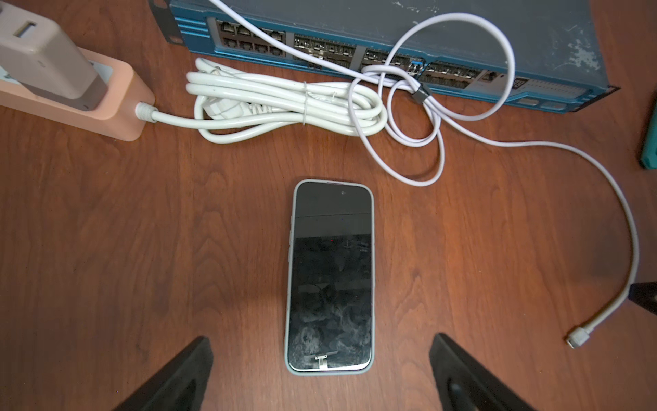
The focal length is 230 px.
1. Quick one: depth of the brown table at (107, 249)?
18.1 centimetres.
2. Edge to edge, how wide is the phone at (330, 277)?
7.4 centimetres.
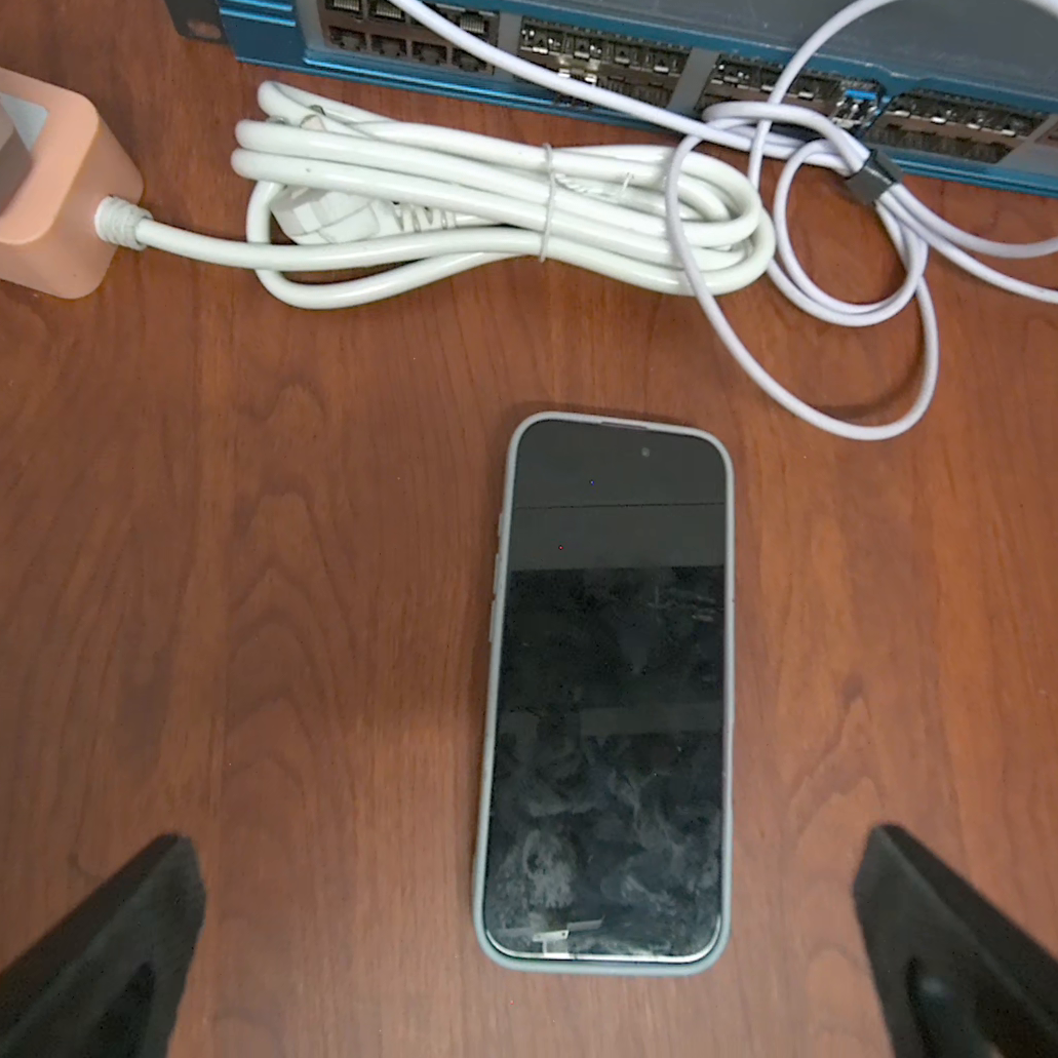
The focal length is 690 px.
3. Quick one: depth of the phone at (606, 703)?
20.6 centimetres.
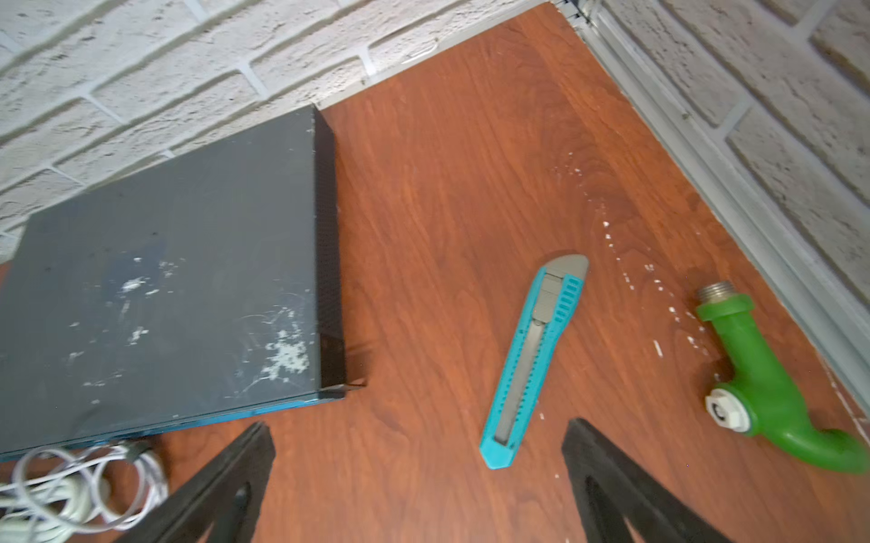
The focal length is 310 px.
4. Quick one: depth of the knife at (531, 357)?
23.0 centimetres.
